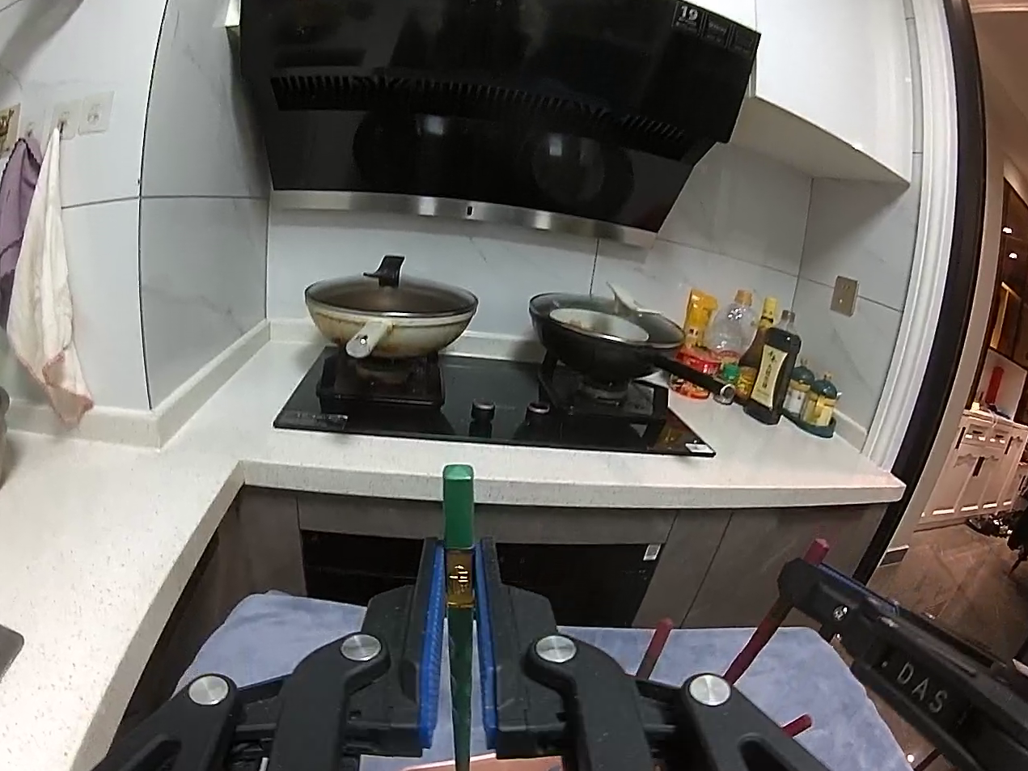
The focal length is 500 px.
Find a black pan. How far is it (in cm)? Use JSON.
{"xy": [608, 342], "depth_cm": 84.2}
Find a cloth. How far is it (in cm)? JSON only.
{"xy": [271, 631], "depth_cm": 45.3}
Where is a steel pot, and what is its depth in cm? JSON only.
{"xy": [419, 317], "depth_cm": 80.7}
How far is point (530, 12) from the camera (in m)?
0.597
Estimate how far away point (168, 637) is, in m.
0.416
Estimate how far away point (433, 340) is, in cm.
84.8
